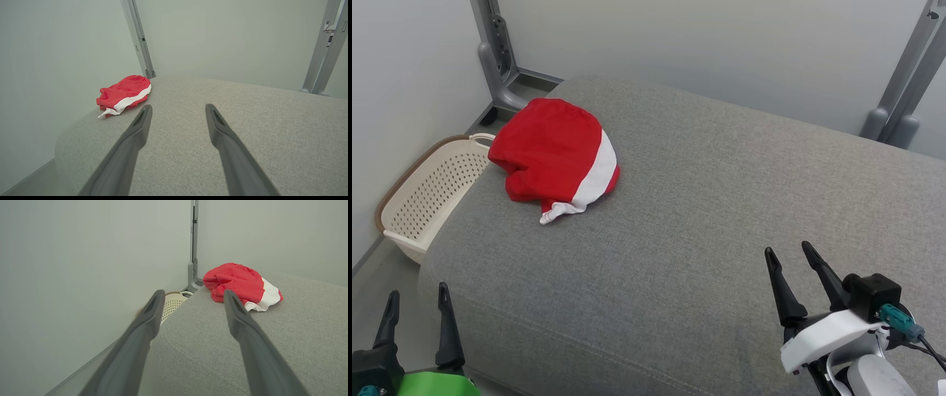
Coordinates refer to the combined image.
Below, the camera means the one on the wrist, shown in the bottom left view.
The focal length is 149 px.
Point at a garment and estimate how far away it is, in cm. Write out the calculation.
Position in the image: (237, 283)
Edges: (204, 276), (283, 298)
Apparent size = √((283 - 204)² + (298 - 276)²) = 82 px
True size ≈ 20.2 cm
Distance = focal length × true size / apparent size = 149 × 20.2 / 82 = 36.7 cm
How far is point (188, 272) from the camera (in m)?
0.979
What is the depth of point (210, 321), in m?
0.325
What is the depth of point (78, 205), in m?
0.380
